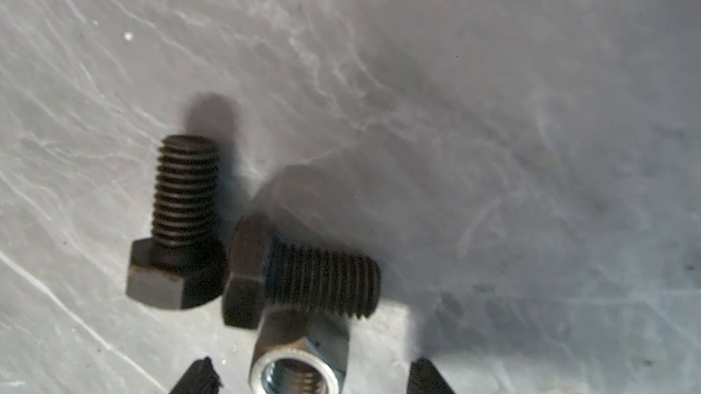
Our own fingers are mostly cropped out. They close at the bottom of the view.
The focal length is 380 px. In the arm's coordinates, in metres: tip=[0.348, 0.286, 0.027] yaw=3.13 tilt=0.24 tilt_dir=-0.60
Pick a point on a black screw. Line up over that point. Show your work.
Black screw: at (325, 281)
Where the gripper would land: (309, 369)
Gap right in the image ≈ 0.004 m
Gap up in the image ≈ 0.027 m
Image right, in the arm's axes = (cos(yaw), sin(yaw)) = (cos(3.13), sin(3.13)) = (-1.000, 0.012)
Image up, in the arm's axes = (-sin(yaw), cos(yaw)) = (-0.012, -1.000)
Move = gap right * image right + gap up * image up = 0.004 * (-1.000, 0.012) + 0.027 * (-0.012, -1.000) = (-0.004, -0.027) m
Target = tip + move = (0.348, 0.286) + (-0.004, -0.027) = (0.344, 0.259) m
Distance to move = sqrt((-0.004)^2 + (-0.027)^2) = 0.027 m
Lined up already (within 0.02 m)? 0.027 >= 0.02, so no
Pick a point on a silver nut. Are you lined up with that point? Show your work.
Silver nut: at (302, 348)
Where the gripper would land: (309, 369)
Gap right in the image ≈ -0.002 m
Gap up in the image ≈ 0.008 m
Image right, in the arm's axes = (cos(yaw), sin(yaw)) = (cos(3.13), sin(3.13)) = (-1.000, 0.012)
Image up, in the arm's axes = (-sin(yaw), cos(yaw)) = (-0.012, -1.000)
Move = gap right * image right + gap up * image up = -0.002 * (-1.000, 0.012) + 0.008 * (-0.012, -1.000) = (0.002, -0.008) m
Target = tip + move = (0.348, 0.286) + (0.002, -0.008) = (0.350, 0.278) m
Distance to move = sqrt(0.002^2 + (-0.008)^2) = 0.008 m
Lined up (within 0.02 m)? 0.008 < 0.02, so yes
